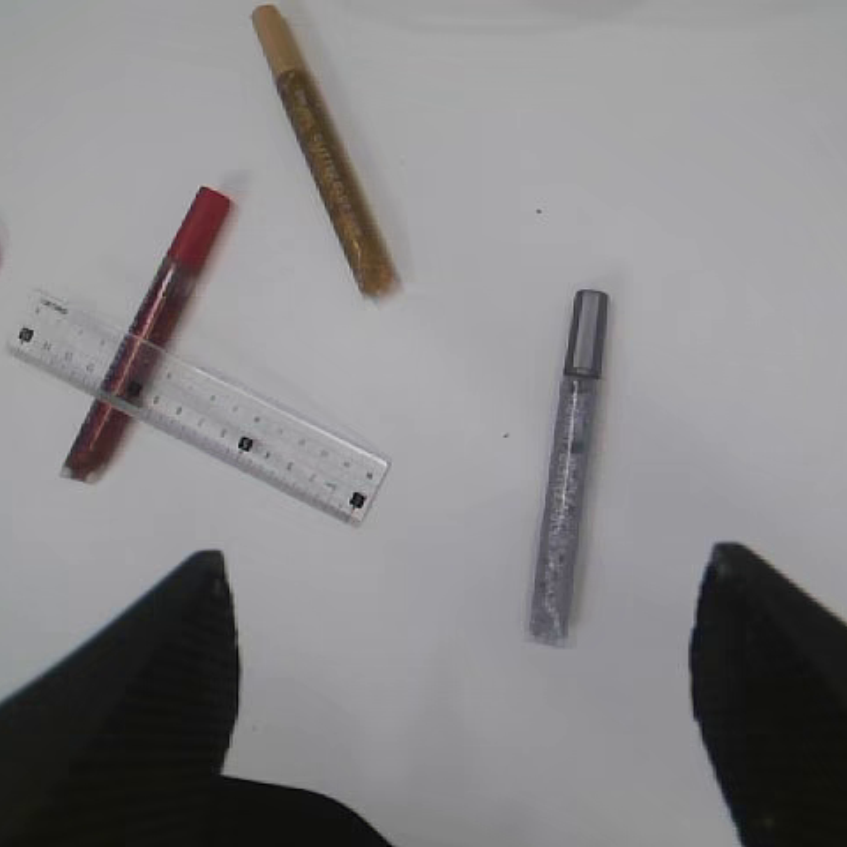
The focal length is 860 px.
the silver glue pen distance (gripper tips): 19.5 cm.
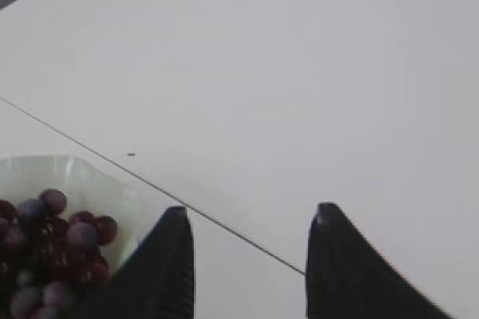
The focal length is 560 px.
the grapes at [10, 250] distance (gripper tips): 27.7 cm.
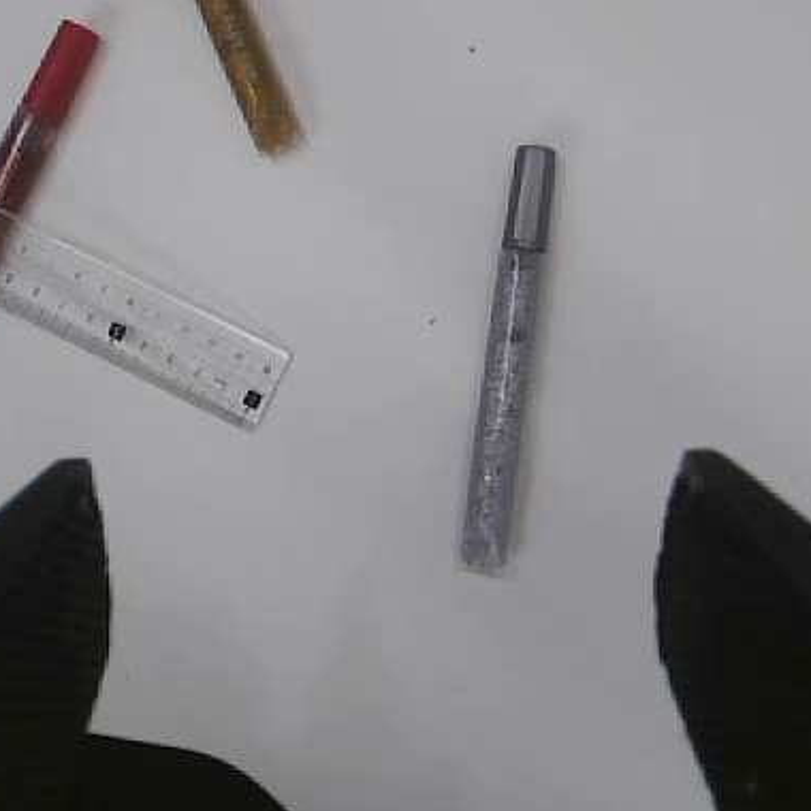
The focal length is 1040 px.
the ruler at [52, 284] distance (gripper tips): 25.0 cm.
